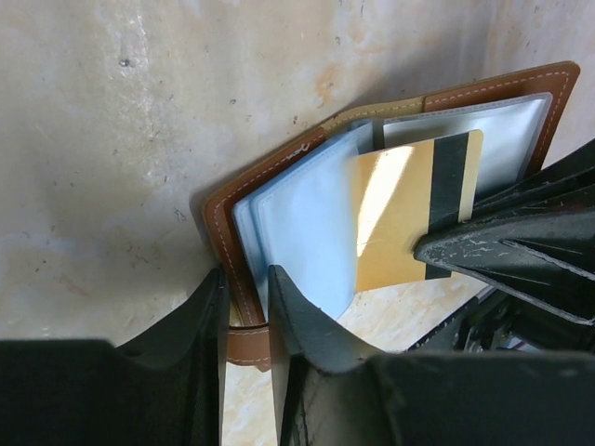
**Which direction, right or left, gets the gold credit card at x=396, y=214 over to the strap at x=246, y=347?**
Left

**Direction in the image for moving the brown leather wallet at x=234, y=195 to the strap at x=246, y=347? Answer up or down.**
Down

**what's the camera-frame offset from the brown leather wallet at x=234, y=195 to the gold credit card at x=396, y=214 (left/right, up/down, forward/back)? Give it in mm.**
Right by 70 mm, down by 5 mm, forward by 40 mm

